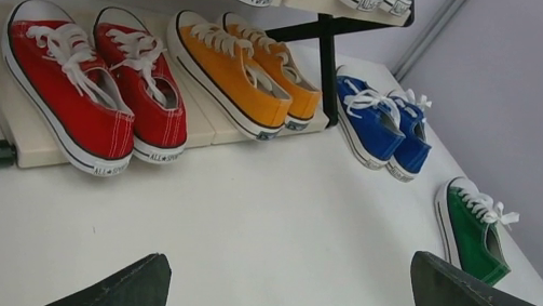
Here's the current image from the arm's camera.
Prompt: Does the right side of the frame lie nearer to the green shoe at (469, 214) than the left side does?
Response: yes

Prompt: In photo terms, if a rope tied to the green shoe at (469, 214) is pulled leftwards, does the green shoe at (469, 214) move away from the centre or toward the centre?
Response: toward the centre

